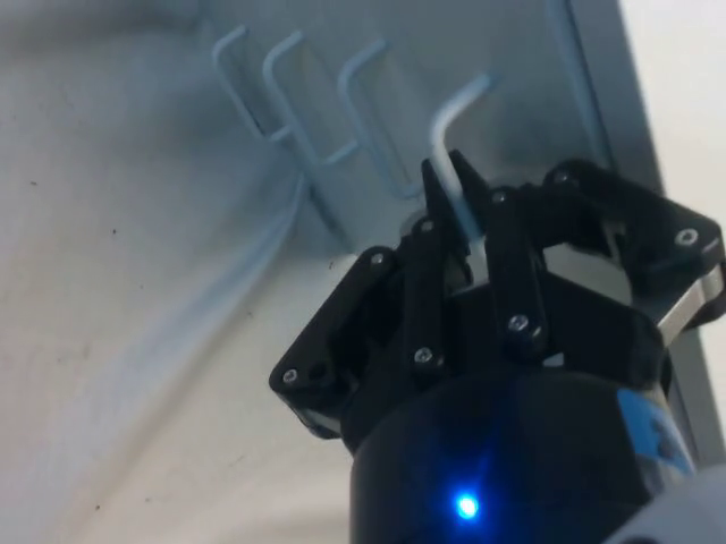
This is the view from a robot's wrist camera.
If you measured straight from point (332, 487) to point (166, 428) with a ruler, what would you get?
My estimate is 18.5 cm.
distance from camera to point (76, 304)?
Roughly 46.7 cm.
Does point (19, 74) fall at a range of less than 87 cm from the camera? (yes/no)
Yes.
